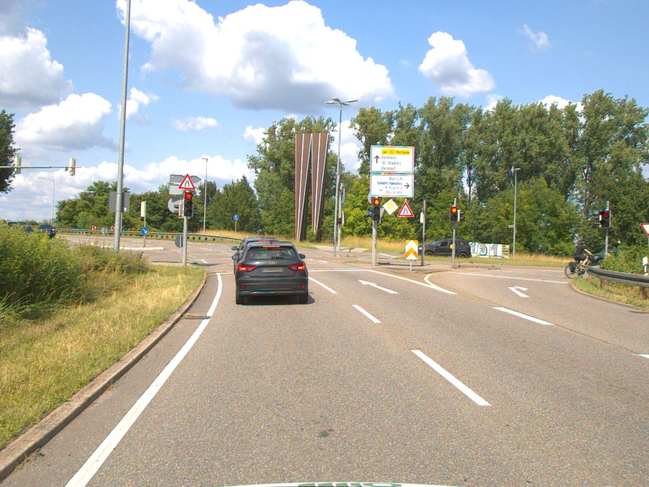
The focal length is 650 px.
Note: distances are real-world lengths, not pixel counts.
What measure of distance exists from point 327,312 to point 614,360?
6139 mm

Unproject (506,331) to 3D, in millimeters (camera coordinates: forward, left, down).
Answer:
(11138, -3077, 1423)

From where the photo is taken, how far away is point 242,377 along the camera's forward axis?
7.24 metres

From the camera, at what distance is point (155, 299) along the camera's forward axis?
13.9 meters

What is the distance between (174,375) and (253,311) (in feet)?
21.5

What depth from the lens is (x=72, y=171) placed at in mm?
46812

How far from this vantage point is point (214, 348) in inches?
368

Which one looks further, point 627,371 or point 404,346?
point 404,346

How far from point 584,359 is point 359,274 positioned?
16.7 metres

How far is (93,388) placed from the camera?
6.45 m

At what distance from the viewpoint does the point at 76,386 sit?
6197 mm

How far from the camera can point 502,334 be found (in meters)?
10.9

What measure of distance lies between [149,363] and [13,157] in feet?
163

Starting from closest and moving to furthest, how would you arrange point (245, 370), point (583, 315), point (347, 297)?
point (245, 370), point (583, 315), point (347, 297)

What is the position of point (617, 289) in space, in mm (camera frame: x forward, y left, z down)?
(20687, -9173, 1368)

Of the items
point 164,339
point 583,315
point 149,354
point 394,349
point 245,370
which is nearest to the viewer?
point 245,370

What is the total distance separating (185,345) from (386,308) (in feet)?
19.6

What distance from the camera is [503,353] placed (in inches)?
357

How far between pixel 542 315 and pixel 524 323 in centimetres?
136

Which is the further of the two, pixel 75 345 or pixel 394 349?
pixel 394 349

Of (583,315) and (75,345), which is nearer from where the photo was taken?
(75,345)

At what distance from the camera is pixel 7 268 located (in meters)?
9.17

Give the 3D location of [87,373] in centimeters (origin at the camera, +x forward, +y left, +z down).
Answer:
(683, 249, 130)
